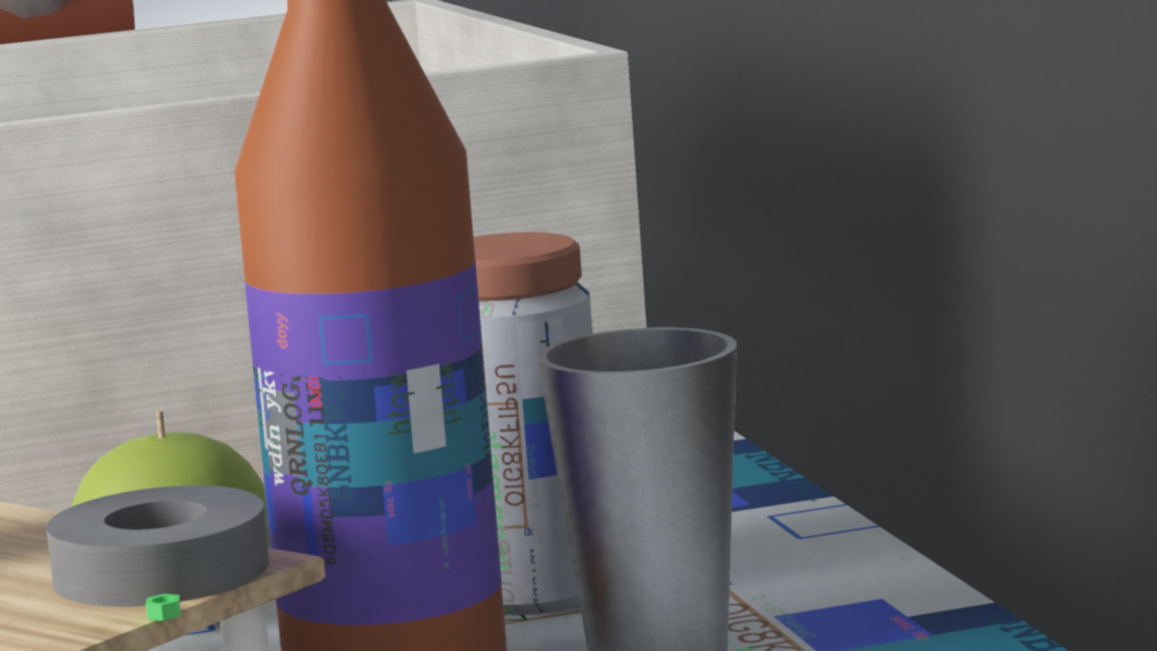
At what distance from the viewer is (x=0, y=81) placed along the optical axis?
1537 millimetres

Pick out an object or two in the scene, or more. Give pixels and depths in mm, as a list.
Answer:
- nut (163,607): 912 mm

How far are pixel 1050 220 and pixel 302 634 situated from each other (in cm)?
50.3

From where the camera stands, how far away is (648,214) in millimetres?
1977

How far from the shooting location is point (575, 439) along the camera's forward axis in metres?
1.016

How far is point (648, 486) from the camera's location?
1.012 m

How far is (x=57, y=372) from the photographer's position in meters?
1.278

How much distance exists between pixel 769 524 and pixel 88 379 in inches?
11.60

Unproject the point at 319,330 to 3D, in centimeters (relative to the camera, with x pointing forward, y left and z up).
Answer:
(97.4, 8.2, -0.2)

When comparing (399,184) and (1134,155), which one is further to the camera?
(1134,155)

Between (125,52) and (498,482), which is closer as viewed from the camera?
(498,482)

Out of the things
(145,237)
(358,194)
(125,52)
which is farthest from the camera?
(125,52)

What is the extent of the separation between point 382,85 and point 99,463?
9.24 inches

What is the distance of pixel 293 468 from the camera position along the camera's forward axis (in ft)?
3.253

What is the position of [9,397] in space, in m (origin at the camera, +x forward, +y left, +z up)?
(1.273, 0.236, -0.030)

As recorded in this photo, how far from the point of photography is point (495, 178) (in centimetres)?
132.8

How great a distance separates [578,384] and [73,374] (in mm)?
345

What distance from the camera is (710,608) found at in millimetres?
1033
